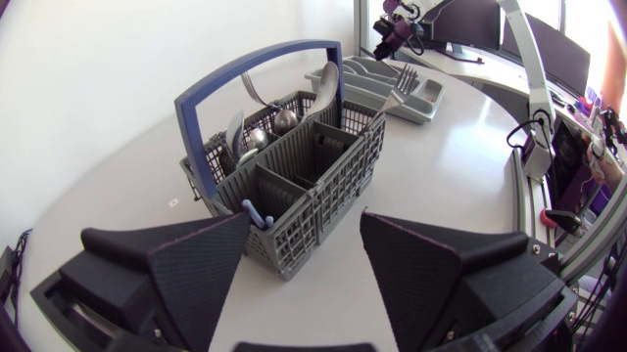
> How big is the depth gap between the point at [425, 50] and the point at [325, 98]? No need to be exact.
89 centimetres
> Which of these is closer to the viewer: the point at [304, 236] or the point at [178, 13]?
The point at [304, 236]
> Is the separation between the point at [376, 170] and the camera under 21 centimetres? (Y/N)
N
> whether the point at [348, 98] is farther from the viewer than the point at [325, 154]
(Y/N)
Y
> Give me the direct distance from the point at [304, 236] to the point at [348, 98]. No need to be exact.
42 centimetres
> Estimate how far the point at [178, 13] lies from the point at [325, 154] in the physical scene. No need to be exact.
64 centimetres
